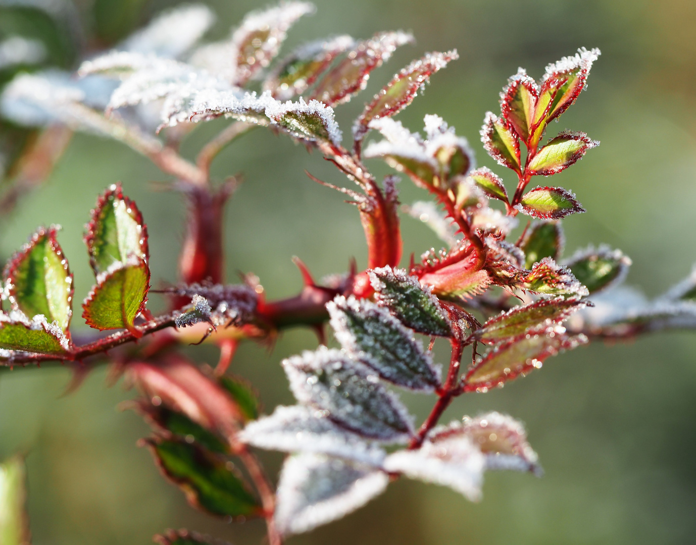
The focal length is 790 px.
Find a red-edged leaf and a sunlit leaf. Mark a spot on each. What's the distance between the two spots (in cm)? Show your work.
Red-edged leaf: pixel (517, 358), depth ≈ 10.0 cm
Sunlit leaf: pixel (348, 394), depth ≈ 9.9 cm
Difference in the image plane ≈ 2.2 cm
Depth difference = 10.0 - 9.9 = 0.1 cm
Total distance = √(difference in the image plane² + depth difference²) = √(2.2² + 0.1²) = 2.2 cm
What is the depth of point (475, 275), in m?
0.10
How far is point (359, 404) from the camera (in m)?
0.10
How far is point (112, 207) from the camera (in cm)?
10.8
